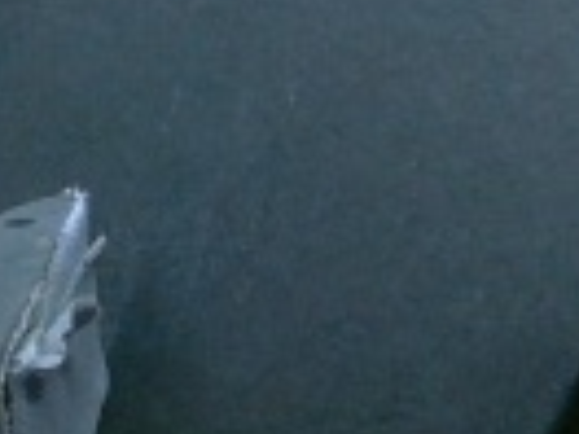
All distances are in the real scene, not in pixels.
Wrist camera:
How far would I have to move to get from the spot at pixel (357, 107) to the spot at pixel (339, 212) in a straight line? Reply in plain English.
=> Close to 1.1 centimetres.
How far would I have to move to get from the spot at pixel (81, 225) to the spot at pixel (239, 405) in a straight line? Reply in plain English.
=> Close to 2.5 centimetres.
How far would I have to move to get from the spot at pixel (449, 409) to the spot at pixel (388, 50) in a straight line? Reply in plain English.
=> Close to 3.6 centimetres.
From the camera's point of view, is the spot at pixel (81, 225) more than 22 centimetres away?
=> no
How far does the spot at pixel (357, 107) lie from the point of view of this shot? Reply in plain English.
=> Roughly 9.7 centimetres.
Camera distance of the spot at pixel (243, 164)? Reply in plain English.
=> Roughly 10.1 centimetres from the viewpoint.
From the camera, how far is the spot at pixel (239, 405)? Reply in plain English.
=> Its depth is about 9.7 centimetres.
